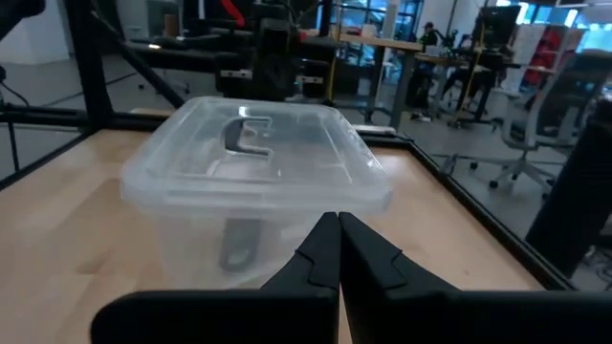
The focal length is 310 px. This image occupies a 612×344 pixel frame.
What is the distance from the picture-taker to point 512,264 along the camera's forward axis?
1.344 feet

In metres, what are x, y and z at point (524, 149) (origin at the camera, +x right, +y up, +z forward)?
(1.787, 0.200, 2.549)

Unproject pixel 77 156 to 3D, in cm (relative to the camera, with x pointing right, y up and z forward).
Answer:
(-40.1, 3.1, 53.6)

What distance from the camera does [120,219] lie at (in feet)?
1.304

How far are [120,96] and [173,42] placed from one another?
9.200 feet

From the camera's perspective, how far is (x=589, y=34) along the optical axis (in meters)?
4.225

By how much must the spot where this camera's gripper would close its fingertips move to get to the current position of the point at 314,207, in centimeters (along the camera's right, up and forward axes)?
(-0.7, -0.3, 8.9)

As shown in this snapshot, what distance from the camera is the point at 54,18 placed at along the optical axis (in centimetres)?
439.9

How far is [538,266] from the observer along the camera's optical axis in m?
0.391

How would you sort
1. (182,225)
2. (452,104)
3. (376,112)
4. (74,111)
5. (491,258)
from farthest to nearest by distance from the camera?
(452,104)
(376,112)
(74,111)
(491,258)
(182,225)

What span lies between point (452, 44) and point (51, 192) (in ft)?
17.651

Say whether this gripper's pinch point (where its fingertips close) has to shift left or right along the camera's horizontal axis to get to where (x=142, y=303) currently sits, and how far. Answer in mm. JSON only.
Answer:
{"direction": "left", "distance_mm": 29}

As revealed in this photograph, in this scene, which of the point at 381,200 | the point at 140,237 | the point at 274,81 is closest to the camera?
the point at 381,200

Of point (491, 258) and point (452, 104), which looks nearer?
point (491, 258)

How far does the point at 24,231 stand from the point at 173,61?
2.819ft

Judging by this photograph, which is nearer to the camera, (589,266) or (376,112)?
(589,266)

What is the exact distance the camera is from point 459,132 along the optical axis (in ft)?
13.302

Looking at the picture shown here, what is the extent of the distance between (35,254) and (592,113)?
46.11 inches

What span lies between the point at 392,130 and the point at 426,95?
14.103ft

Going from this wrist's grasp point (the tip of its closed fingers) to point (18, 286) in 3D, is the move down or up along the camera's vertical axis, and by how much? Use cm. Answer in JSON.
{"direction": "down", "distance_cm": 8.8}

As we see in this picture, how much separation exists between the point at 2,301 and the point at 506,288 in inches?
20.32

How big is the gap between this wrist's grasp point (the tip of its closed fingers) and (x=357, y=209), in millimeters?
96

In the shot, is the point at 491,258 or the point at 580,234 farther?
the point at 580,234

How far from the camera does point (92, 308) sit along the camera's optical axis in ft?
0.919

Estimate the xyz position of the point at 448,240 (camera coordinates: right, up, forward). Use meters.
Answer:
(0.201, -0.095, 0.443)

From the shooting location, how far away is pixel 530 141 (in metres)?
2.495

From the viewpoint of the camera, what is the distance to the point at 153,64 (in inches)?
42.21
